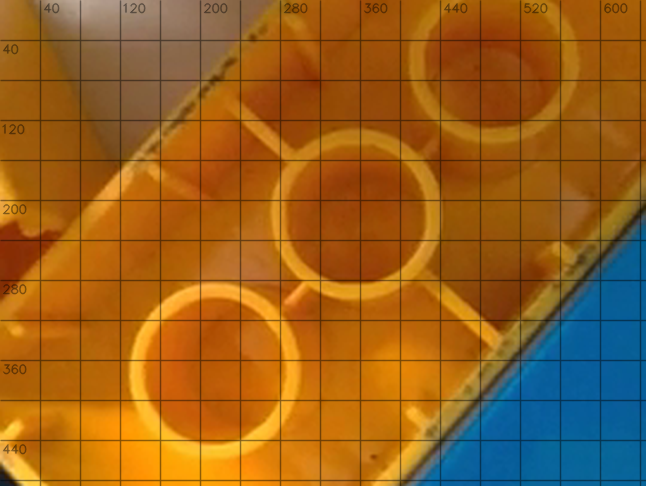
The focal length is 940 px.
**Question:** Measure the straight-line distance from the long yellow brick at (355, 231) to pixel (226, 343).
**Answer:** 0.6 inches

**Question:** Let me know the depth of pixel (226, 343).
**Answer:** 3.1 inches

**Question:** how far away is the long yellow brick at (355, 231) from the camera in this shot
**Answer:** 3.0 inches

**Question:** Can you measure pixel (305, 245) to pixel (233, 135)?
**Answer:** 0.4 inches

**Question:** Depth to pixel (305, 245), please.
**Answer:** 2.9 inches

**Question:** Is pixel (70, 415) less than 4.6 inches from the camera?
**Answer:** yes

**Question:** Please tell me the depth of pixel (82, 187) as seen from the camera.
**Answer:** 3.2 inches

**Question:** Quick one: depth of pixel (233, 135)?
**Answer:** 3.0 inches

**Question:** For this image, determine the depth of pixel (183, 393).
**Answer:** 2.9 inches

